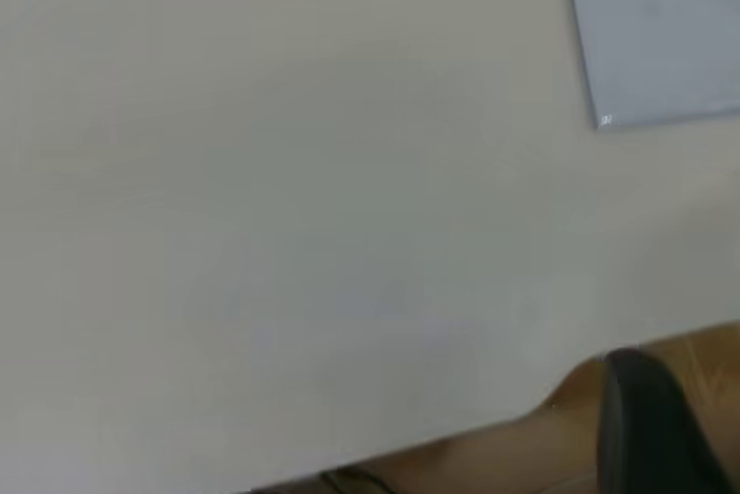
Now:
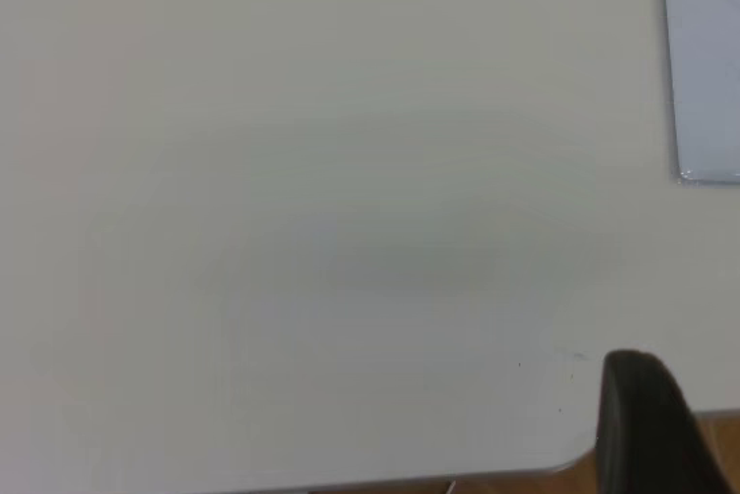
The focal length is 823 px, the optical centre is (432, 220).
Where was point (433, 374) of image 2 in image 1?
[397, 359]
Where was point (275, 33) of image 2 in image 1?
[179, 41]
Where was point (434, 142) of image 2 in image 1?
[359, 132]
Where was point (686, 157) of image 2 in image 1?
[598, 106]
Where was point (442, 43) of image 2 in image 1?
[348, 25]
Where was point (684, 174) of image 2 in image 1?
[601, 122]
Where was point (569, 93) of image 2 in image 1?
[479, 58]
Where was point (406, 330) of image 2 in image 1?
[365, 322]
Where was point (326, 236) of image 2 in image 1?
[274, 246]
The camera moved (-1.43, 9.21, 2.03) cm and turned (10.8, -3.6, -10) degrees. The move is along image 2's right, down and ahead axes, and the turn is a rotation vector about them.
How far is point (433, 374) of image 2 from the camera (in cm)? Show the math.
Same point in image 1: (397, 359)
Lens distortion: small
Corrected for the turn = (397, 359) rotated by (-10.8, 3.6, 10) degrees = (409, 520)
Disparity in y = 520 - 374 = 146 px
Pixels from centre = 520 - 220 = 300 px
Depth = (focal length · move down - pixels from centre · move ahead) / disparity = (823 · 9.21 - 300 · 2.03) / 146 = (7579.83 - 609) / 146 = 6970.83 / 146 = 47.7 cm
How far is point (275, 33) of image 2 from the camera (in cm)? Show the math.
Same point in image 1: (179, 41)
Lens distortion: small
Corrected for the turn = (179, 41) rotated by (-10.8, 3.6, 10) degrees = (260, 165)
Disparity in y = 165 - 33 = 132 px
Pixels from centre = 165 - 220 = -55 px
Depth = (focal length · move down - pixels from centre · move ahead) / disparity = (823 · 9.21 - (-55) · 2.03) / 132 = (7579.83 - (-111.65)) / 132 = 7691.48 / 132 = 58.3 cm
